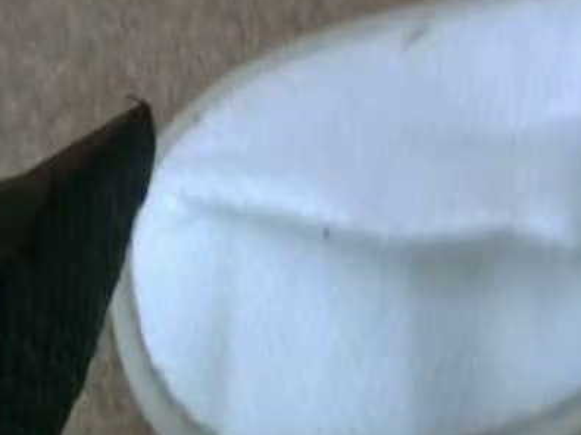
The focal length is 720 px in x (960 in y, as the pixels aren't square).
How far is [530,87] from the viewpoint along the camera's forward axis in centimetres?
17.3

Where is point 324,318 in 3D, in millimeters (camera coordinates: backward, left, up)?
(-174, -9, -18)

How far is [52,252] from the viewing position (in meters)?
0.097

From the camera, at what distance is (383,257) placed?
172 mm

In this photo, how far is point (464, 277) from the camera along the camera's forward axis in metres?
0.166

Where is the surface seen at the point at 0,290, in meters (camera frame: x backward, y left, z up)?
(-0.087, 0.033, -0.006)

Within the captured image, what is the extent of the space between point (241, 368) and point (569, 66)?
100 mm

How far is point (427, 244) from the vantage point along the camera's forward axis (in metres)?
0.169

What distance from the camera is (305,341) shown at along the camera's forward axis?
174 millimetres

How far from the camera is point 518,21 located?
0.599 feet

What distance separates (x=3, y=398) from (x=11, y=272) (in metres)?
0.011

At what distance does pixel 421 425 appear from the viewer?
0.531ft

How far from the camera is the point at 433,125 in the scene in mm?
177

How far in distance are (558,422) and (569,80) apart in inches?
2.49

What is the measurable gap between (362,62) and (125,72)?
3.81 inches

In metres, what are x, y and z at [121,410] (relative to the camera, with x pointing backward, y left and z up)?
(-0.212, 0.047, -0.040)
